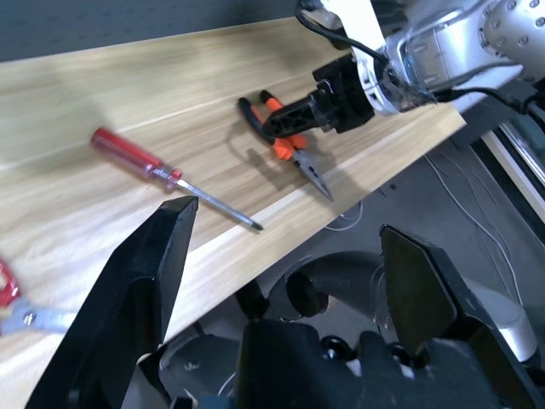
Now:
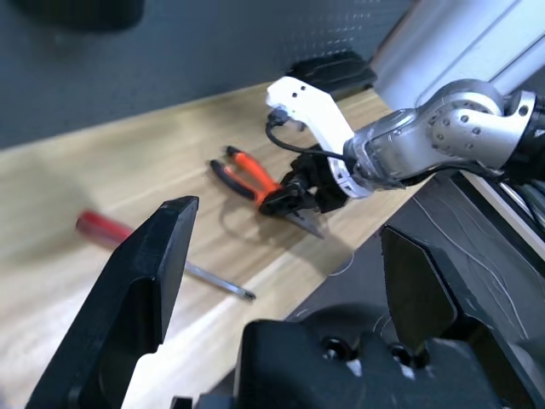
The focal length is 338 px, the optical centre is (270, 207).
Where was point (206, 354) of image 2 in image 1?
[212, 276]
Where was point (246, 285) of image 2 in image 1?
[254, 217]
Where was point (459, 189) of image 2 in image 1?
[478, 157]
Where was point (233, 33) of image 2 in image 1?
out of view
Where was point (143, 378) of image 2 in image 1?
hidden
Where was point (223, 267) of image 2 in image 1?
[234, 197]
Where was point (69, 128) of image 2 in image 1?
[85, 41]
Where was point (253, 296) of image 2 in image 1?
[260, 228]
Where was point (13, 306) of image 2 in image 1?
[31, 211]
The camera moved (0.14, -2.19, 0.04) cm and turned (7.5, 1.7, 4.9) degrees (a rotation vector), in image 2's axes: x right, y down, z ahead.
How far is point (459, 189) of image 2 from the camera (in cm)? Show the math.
In image 1: (478, 157)
Lens distortion: small
Corrected for the turn = (478, 157) rotated by (-7.5, -1.7, -4.9) degrees = (459, 185)
Parallax in y = 185 - 189 = -4 px, too small to triangulate
Depth ~ 158.2 cm
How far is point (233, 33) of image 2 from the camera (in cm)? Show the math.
In image 1: out of view, so can't triangulate
Depth ~ 41.6 cm
